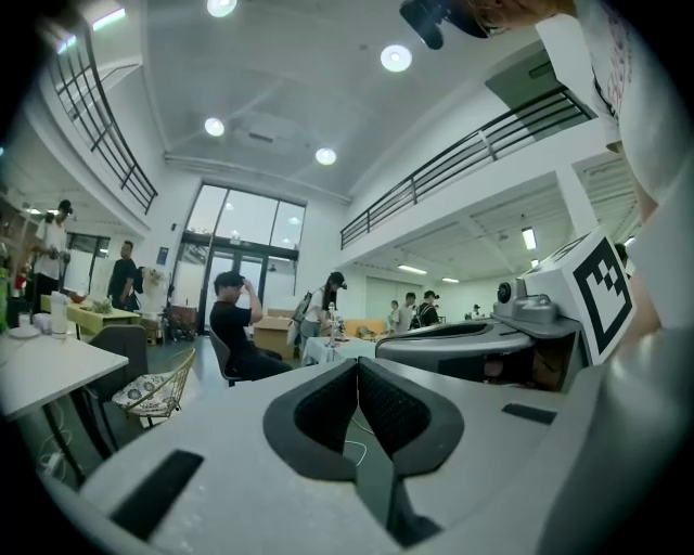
- range the surface at column 313, row 218 to the surface at column 291, row 224 (centimetres): 76
- range the surface at column 351, row 430 to the surface at column 251, row 172 (centimetres): 601
- range the surface at column 265, row 172 to the surface at column 433, row 356 (centimetres): 555
